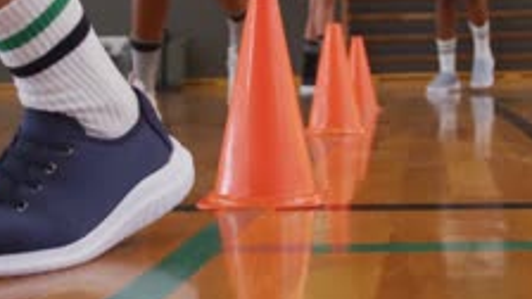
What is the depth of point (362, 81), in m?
4.195
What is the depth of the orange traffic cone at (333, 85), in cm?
285.9
